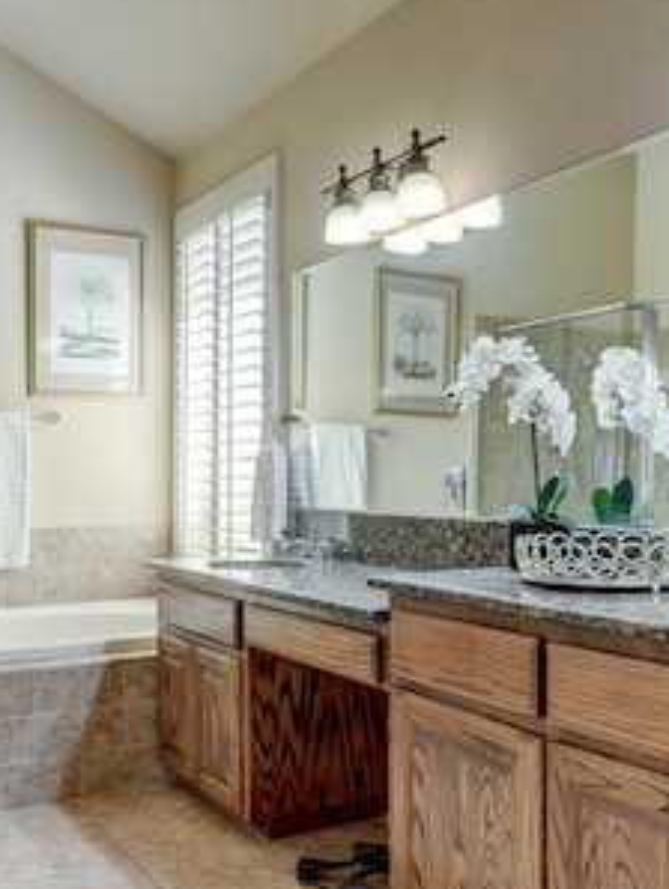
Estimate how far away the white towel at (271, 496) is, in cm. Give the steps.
Opposite edges: (270, 434), (268, 544)
Actual size ≈ 37.8 cm
Size in the image = √((270 − 268)² + (544 − 434)²) = 110 px
Focal length ≈ 960 px
Distance from the camera = focal length × actual size / size in the image = 960 × 37.8 / 110 = 329.9 cm
